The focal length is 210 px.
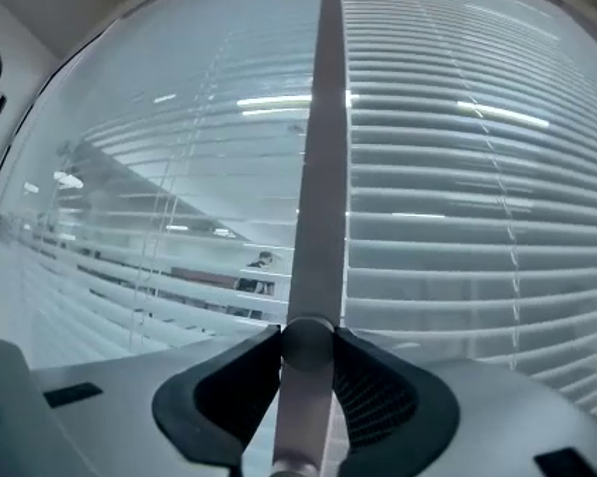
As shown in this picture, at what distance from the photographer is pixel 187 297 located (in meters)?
0.17

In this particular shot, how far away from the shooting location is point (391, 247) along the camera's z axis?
0.443 feet

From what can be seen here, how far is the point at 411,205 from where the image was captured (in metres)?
0.14

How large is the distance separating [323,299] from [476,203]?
133mm

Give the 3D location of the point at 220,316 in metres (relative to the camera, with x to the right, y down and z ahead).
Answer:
(-0.061, 0.063, 0.161)

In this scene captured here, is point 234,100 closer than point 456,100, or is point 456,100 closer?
point 456,100

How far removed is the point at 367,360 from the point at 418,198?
0.371ft

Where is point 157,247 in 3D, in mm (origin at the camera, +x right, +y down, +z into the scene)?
(-140, 11, 191)

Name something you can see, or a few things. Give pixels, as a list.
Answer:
- thin pale tilt wand (318, 130)

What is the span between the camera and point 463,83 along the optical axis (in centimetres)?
15.4

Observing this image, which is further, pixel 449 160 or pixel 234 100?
pixel 234 100

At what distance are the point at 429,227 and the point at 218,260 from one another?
166 millimetres

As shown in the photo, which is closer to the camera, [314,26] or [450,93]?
[450,93]

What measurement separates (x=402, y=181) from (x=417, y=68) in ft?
0.48

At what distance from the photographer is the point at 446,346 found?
114 millimetres

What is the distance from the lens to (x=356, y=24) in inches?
7.57

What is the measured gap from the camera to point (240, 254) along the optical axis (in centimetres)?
17.2

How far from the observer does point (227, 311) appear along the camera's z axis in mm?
163
